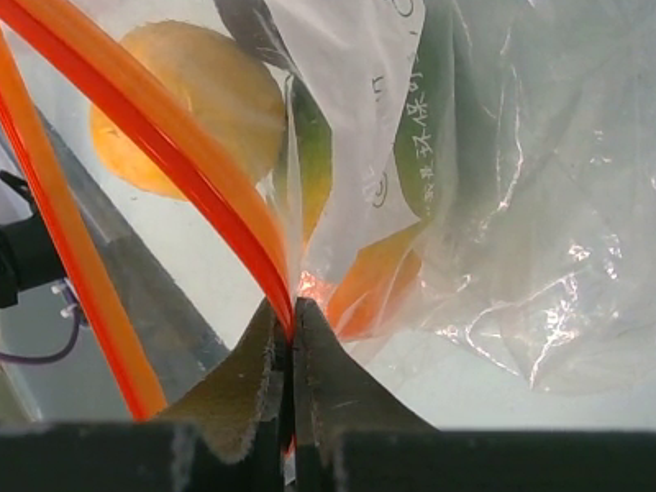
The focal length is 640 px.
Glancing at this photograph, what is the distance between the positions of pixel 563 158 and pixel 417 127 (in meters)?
0.052

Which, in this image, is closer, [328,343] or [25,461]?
[25,461]

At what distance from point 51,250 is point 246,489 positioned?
0.566 meters

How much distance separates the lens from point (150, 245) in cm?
50.6

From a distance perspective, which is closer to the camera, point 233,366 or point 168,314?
point 233,366

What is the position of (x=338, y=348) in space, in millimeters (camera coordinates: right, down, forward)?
(2, 17, 112)

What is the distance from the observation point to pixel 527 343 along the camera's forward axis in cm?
26.1

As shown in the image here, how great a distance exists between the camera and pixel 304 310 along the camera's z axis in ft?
0.440

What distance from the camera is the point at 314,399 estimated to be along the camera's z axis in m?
0.090

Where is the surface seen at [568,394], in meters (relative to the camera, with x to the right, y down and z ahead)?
(0.093, 0.057, 0.261)

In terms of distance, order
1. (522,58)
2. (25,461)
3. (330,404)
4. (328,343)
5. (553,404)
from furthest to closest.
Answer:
1. (553,404)
2. (522,58)
3. (328,343)
4. (330,404)
5. (25,461)

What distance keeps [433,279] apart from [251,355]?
180 millimetres

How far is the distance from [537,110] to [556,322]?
79mm

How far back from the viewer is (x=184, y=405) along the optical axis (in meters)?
0.089

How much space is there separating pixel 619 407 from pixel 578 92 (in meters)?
0.116

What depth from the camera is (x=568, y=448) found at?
0.123 ft

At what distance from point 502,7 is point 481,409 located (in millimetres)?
170

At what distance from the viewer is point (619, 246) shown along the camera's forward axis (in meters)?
0.226

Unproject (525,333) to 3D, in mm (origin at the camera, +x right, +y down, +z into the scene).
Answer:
(77, 34, 260)

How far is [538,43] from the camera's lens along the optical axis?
0.225 m

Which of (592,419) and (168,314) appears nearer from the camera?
(592,419)

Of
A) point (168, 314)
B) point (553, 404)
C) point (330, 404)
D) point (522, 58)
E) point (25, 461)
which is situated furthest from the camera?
point (168, 314)

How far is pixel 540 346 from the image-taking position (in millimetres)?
259
